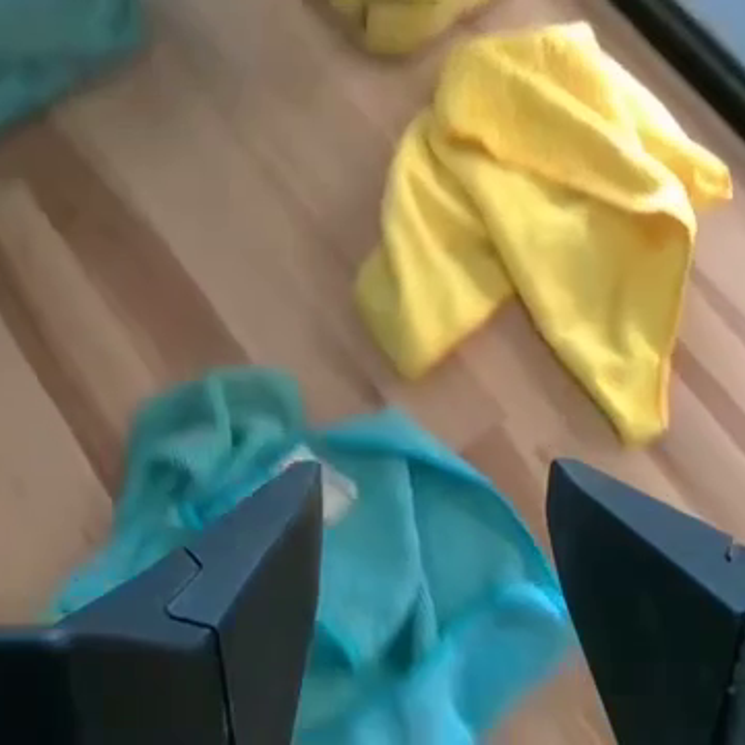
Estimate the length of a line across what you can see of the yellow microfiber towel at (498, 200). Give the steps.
Real size ≈ 15.7 cm
Edge pixels: (391, 168), (690, 259)
Size in the image = √((690 - 391)² + (259 - 168)²) = 313 px
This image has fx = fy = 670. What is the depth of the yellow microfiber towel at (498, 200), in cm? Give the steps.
Depth = focal length · real size / size in the image = 670 · 15.7 / 313 = 33.6 cm
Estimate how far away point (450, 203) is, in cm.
34.7
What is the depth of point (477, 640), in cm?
29.0
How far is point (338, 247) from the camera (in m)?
0.356
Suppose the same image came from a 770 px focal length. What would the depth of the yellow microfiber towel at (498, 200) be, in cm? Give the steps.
Depth = focal length · real size / size in the image = 770 · 15.7 / 313 = 38.6 cm
